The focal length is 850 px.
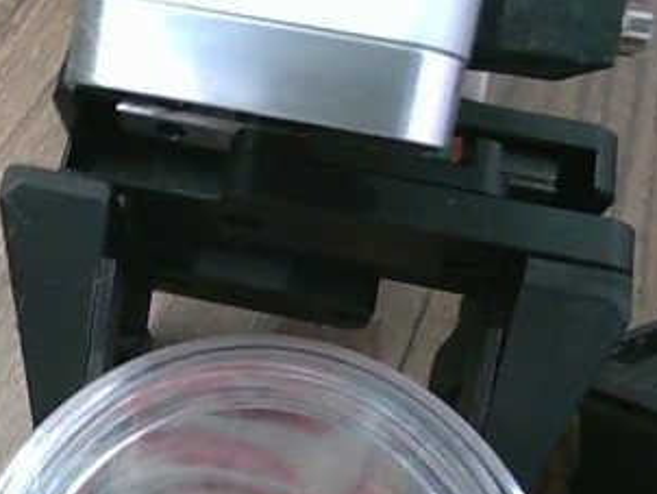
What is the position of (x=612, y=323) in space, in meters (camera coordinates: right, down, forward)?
(0.046, 0.012, 0.142)

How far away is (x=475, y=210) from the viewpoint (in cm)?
14.5

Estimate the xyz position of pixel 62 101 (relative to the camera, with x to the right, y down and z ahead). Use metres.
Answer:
(-0.047, -0.026, 0.145)

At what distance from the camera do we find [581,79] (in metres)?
0.317

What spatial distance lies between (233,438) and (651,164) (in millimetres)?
237

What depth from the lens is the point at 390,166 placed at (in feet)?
0.480

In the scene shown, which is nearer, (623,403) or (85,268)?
(85,268)

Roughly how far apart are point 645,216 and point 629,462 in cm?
11.7

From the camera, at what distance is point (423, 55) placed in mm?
92

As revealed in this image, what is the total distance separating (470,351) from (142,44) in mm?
87

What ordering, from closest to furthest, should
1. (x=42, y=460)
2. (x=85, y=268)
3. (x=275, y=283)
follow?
(x=42, y=460), (x=85, y=268), (x=275, y=283)

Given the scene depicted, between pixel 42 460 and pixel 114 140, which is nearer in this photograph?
pixel 42 460

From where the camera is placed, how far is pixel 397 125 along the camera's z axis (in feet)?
0.314

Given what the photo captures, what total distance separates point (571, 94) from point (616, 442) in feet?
0.510

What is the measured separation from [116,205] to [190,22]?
0.059 metres

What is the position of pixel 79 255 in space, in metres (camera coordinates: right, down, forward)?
(-0.042, 0.001, 0.139)

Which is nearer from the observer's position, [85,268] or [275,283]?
[85,268]

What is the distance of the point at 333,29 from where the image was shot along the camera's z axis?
9.1 centimetres

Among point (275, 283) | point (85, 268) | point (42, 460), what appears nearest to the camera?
point (42, 460)

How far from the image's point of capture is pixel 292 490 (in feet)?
0.358

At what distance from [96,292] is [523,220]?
0.238 feet

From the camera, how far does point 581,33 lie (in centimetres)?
12.4

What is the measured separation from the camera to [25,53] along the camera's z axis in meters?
0.276
